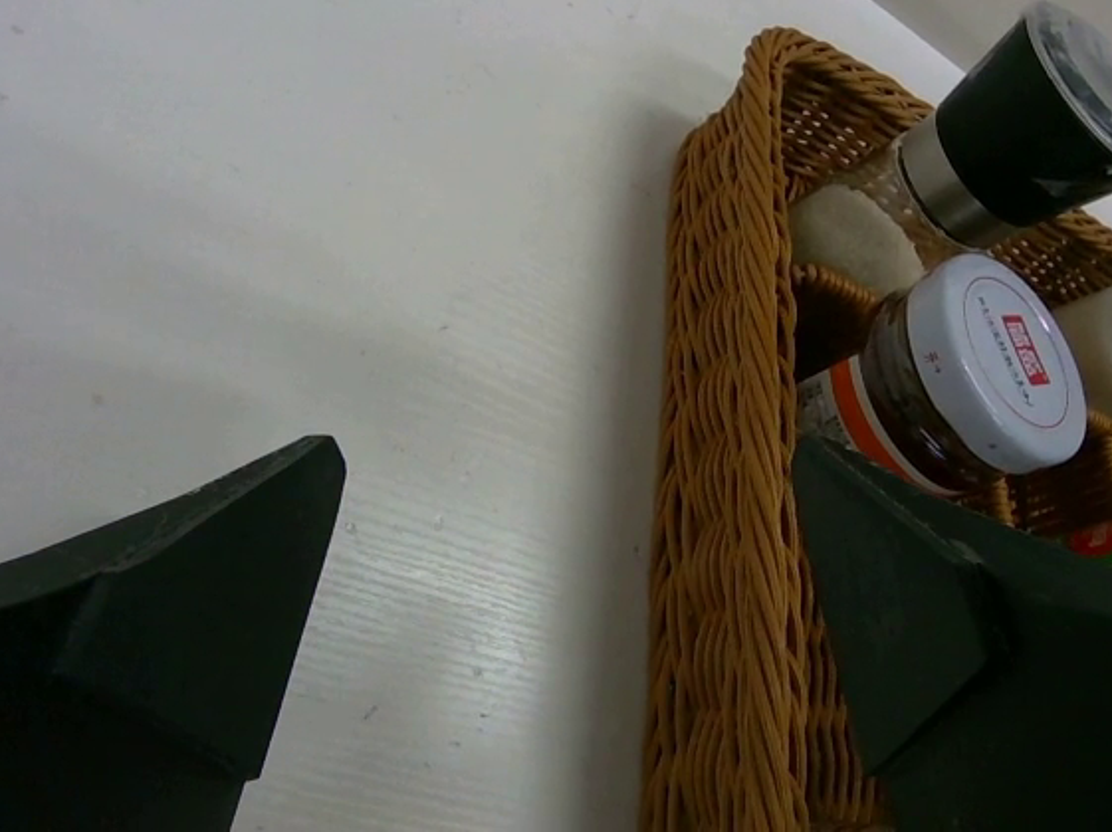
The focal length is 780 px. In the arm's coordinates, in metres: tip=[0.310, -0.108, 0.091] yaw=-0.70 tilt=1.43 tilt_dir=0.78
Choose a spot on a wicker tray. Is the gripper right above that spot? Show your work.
Wicker tray: pixel (750, 747)
Where the gripper would land: (416, 553)
Gap right in the image ~ 0.062 m
Gap up in the image ~ -0.049 m
Image right, in the arm's axes = (cos(yaw), sin(yaw)) = (cos(-0.70), sin(-0.70)) = (0.765, -0.644)
Image up, in the arm's axes = (-sin(yaw), cos(yaw)) = (0.644, 0.765)
Move = gap right * image right + gap up * image up = 0.062 * (0.765, -0.644) + (-0.049) * (0.644, 0.765) = (0.016, -0.077) m
New position = tip + move = (0.310, -0.108) + (0.016, -0.077) = (0.326, -0.185) m
Distance to move = sqrt(0.016**2 + (-0.077)**2) = 0.079 m
Lined up (within 0.02 m)? 0.079 >= 0.02, so no
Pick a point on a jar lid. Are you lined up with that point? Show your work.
Jar lid: pixel (992, 357)
Where the gripper would land: (416, 553)
Gap right in the image ~ 0.111 m
Gap up in the image ~ 0.041 m
Image right, in the arm's axes = (cos(yaw), sin(yaw)) = (cos(-0.70), sin(-0.70)) = (0.765, -0.644)
Image up, in the arm's axes = (-sin(yaw), cos(yaw)) = (0.644, 0.765)
Move = gap right * image right + gap up * image up = 0.111 * (0.765, -0.644) + 0.041 * (0.644, 0.765) = (0.111, -0.040) m
New position = tip + move = (0.310, -0.108) + (0.111, -0.040) = (0.421, -0.148) m
Distance to move = sqrt(0.111**2 + (-0.040)**2) = 0.118 m
Lined up (within 0.02 m)? 0.118 >= 0.02, so no
